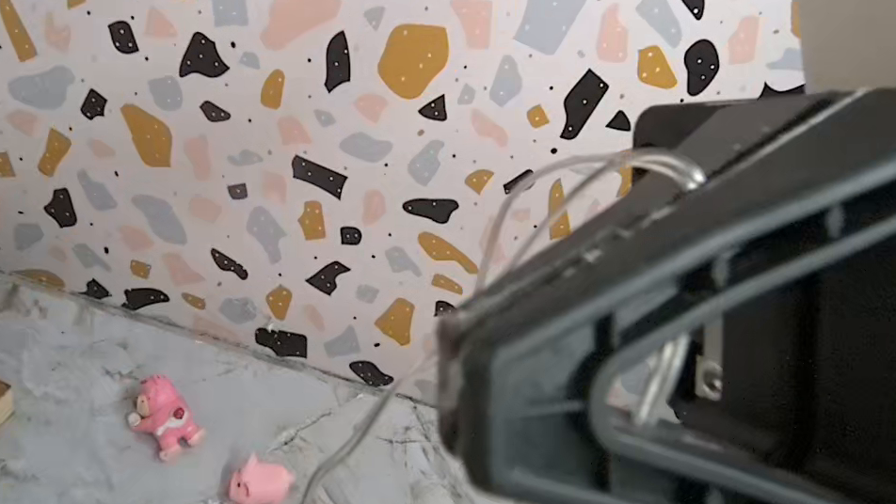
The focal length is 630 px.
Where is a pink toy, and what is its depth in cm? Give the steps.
Position in the image: (157, 416)
Edges: (140, 388), (181, 448)
Apparent size = sqrt((181 - 140)^2 + (448 - 388)^2) = 73 px
True size: about 5.6 cm
Depth = focal length * true size / apparent size = 630 * 5.6 / 73 = 48.3 cm
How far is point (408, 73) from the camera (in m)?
0.522
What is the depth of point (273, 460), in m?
0.531
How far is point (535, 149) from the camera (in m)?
0.546
